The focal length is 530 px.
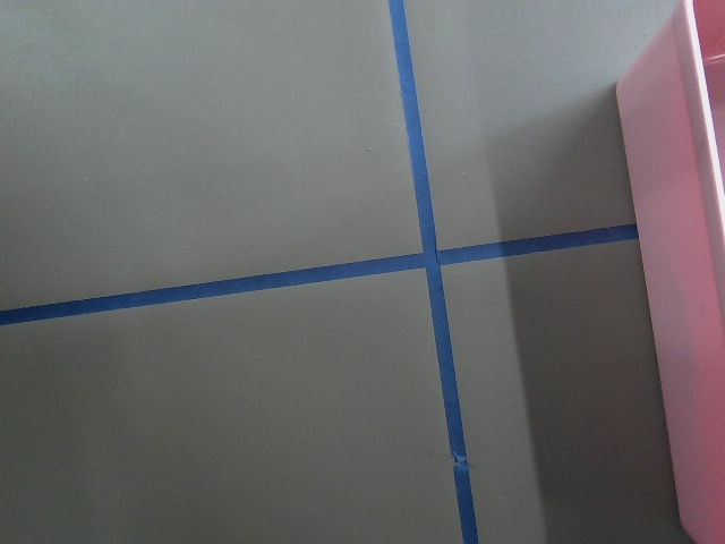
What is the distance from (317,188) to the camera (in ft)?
1.163

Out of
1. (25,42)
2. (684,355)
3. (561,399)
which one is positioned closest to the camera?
(684,355)

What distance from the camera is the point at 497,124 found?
348 millimetres

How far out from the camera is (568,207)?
345mm

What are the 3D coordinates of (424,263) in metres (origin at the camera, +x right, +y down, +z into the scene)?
(0.041, -0.008, 0.350)

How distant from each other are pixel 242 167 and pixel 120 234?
0.096 meters

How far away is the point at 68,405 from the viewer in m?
0.362

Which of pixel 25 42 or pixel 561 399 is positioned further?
pixel 25 42

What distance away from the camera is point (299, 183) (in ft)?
1.165

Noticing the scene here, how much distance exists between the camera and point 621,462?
1.118ft

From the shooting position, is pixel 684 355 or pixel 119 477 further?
pixel 119 477

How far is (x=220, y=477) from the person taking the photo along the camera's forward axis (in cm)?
35.6

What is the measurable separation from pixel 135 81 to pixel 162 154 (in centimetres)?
5.5

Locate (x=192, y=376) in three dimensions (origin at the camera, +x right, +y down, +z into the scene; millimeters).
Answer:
(-116, 69, 358)

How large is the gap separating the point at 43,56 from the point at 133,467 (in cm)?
29.2

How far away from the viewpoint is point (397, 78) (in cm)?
35.2

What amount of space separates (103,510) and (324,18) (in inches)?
14.47

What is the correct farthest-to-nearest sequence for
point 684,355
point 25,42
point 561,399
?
point 25,42
point 561,399
point 684,355

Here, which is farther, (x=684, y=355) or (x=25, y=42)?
(x=25, y=42)

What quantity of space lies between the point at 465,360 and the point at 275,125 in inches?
7.97

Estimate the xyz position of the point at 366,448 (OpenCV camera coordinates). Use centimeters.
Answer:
(0.2, 11.5, 35.1)

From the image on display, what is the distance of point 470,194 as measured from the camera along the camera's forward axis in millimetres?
349

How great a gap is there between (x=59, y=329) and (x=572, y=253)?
351 mm
